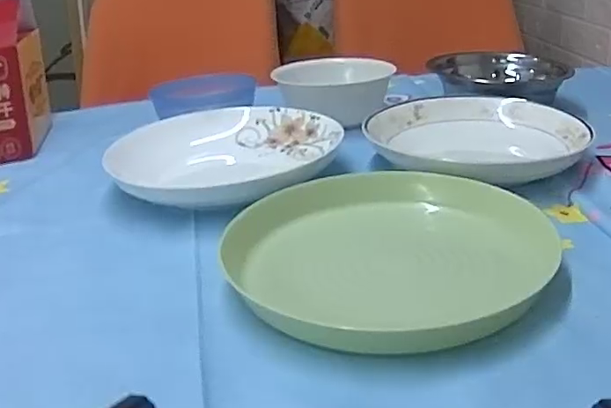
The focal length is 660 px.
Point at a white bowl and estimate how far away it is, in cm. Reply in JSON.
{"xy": [342, 88], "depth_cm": 56.1}
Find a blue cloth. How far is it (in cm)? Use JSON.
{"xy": [62, 295], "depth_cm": 33.8}
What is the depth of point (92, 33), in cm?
108.5
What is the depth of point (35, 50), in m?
0.603
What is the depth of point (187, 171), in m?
0.506
